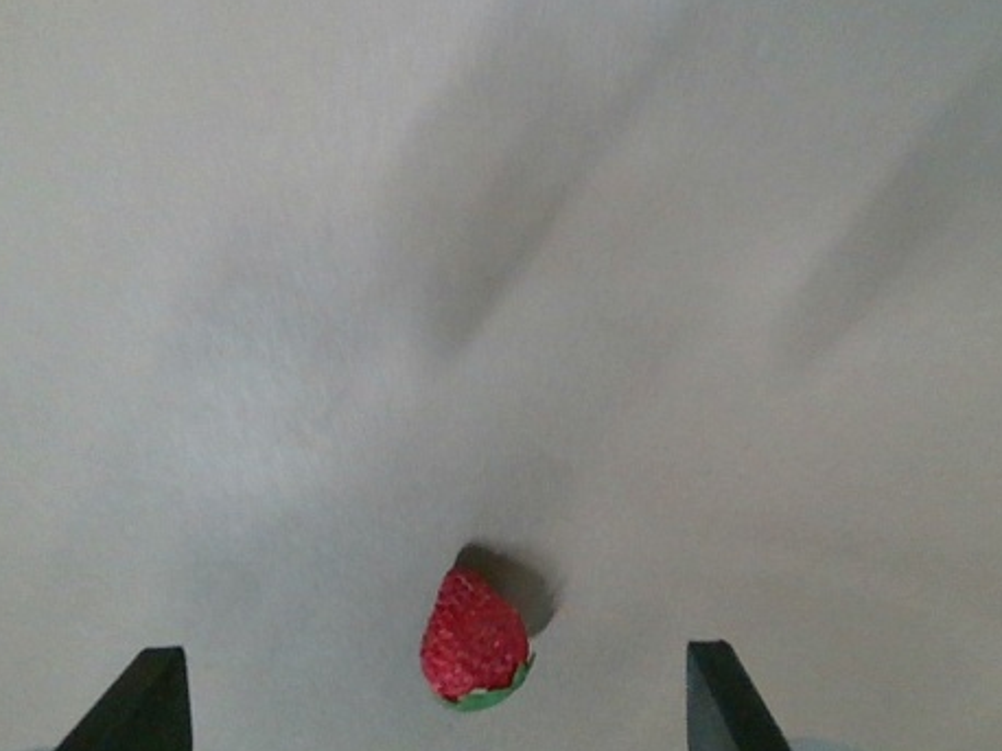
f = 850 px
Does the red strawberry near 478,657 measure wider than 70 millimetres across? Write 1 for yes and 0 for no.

0

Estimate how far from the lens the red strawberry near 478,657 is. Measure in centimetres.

21.9 centimetres

